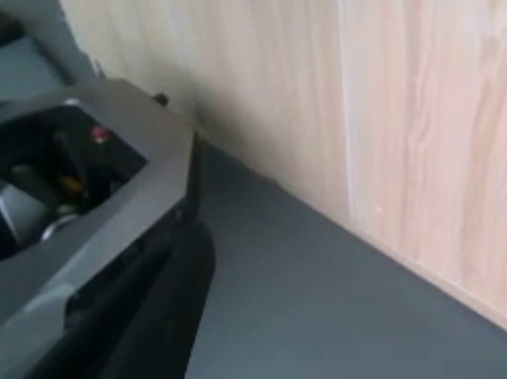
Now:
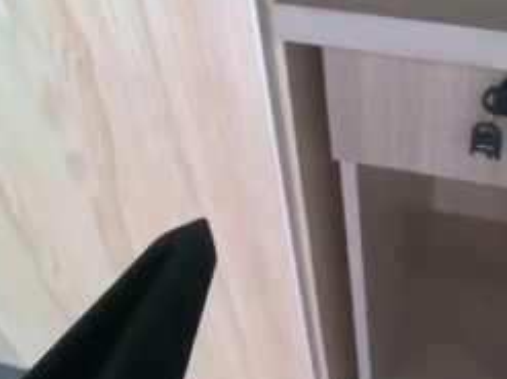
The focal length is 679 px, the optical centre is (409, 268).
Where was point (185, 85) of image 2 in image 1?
out of view
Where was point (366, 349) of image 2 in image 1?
out of view
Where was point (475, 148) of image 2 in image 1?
out of view
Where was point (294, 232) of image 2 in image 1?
out of view
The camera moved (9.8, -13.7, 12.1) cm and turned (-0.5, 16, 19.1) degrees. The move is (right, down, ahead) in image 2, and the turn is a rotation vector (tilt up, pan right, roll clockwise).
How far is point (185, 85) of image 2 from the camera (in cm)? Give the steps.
Same point in image 1: out of view, so can't triangulate
Depth: about 51.2 cm
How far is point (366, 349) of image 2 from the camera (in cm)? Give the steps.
Same point in image 1: out of view, so can't triangulate
Depth: about 77.0 cm
